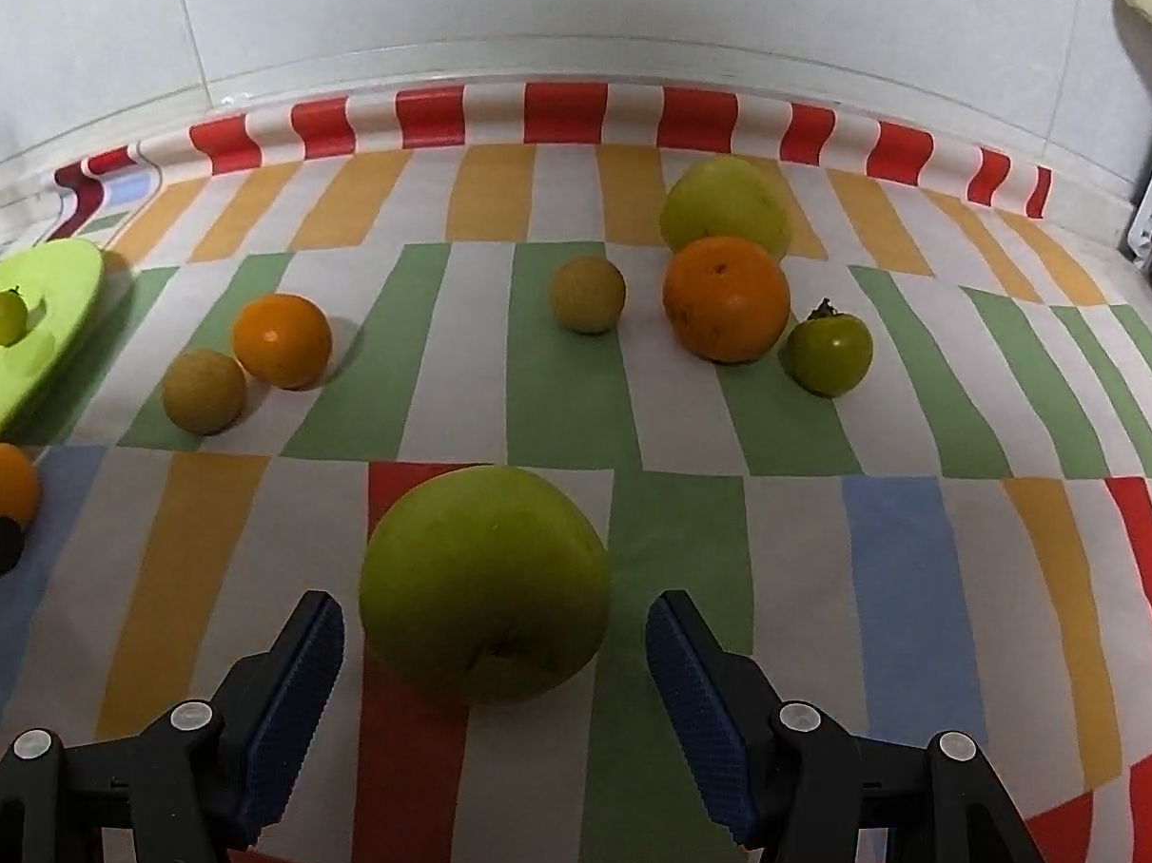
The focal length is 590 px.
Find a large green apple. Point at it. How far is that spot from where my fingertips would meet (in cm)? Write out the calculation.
Where the fingertips would meet: pixel (499, 604), depth ≈ 12.9 cm
Large green apple: pixel (487, 583), depth ≈ 9.5 cm
Ahead = object depth - fingertip depth = 9.5 - 12.9 = -3.4 cm
Right of the fingertips ≈ -0.2 cm
Down from the fingertips ≈ -1.3 cm
Straight-line distance = √(ahead² + right² + down²) = √((-3.4)² + (-0.2)² + (-1.3)²) = 3.6 cm
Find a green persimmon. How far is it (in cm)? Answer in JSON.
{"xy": [829, 352], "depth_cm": 15.7}
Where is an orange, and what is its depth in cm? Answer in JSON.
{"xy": [283, 340], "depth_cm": 17.3}
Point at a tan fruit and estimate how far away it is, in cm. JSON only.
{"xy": [204, 390], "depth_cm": 16.7}
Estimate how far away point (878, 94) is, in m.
0.251
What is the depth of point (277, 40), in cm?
27.3
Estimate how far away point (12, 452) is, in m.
0.152
